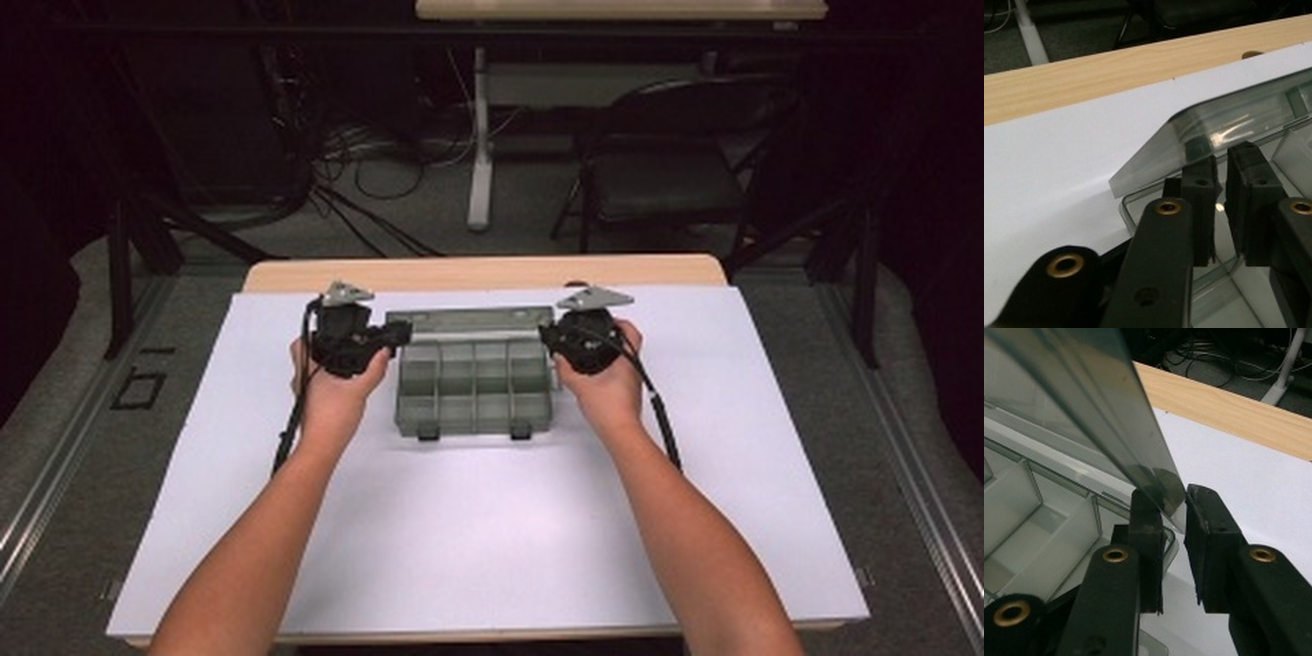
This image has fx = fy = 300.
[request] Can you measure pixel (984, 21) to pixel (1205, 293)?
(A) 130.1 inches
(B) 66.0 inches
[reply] (B)
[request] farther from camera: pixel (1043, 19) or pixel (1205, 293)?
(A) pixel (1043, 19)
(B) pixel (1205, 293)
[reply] (A)
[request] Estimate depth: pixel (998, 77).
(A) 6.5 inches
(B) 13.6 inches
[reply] (B)
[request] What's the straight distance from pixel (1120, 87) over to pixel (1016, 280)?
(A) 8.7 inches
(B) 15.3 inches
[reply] (A)
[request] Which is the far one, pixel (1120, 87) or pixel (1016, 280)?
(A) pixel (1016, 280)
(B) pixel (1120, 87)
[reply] (B)
